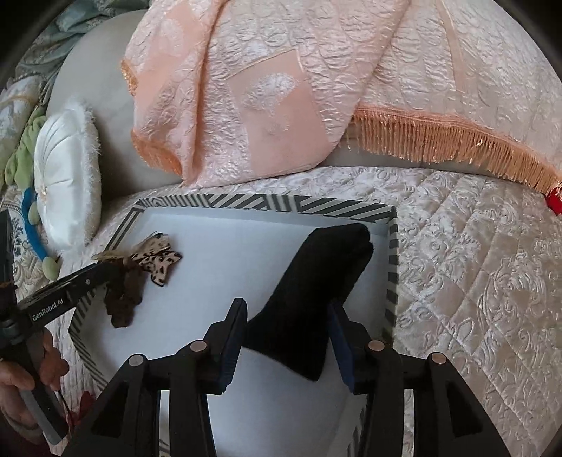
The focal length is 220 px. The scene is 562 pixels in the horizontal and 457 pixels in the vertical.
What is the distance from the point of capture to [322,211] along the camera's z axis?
174 mm

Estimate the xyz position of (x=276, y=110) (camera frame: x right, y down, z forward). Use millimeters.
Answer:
(-6, -143, 191)

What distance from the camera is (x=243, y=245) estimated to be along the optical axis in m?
0.204

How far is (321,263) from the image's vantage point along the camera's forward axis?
13.6 centimetres

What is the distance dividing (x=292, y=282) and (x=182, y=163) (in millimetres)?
270

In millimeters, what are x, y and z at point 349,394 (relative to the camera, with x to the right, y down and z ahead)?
(42, 92, 111)

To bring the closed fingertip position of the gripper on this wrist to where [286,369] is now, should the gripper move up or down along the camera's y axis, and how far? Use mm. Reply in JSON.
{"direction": "down", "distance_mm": 45}

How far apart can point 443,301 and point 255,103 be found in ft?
0.847

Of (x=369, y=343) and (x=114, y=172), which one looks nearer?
(x=369, y=343)

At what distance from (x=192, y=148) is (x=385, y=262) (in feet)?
0.897

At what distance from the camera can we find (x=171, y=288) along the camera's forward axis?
0.198 meters

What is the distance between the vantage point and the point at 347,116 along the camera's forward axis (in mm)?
169

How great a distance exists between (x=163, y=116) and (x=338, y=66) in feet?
0.726

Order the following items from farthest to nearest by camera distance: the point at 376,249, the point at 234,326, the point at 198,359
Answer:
1. the point at 376,249
2. the point at 234,326
3. the point at 198,359

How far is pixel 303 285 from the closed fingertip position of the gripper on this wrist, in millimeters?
19

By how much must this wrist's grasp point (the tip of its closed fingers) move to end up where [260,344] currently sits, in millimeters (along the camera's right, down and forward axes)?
(-16, 23, -2)

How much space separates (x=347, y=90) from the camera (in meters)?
0.147

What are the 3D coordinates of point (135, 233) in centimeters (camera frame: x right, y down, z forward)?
(-21.8, -2.4, 26.6)

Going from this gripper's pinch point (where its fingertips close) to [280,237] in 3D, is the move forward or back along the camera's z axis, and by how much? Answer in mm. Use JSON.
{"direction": "forward", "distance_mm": 68}

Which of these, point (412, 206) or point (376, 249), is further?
point (412, 206)

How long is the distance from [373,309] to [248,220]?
0.476 ft

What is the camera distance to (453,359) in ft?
0.334

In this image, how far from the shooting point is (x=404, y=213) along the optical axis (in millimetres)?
181

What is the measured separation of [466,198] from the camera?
16.9 centimetres

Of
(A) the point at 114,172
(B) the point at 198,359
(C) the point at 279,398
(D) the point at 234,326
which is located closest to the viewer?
(B) the point at 198,359

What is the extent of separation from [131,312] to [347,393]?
0.740 ft

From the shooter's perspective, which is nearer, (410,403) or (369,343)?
(369,343)
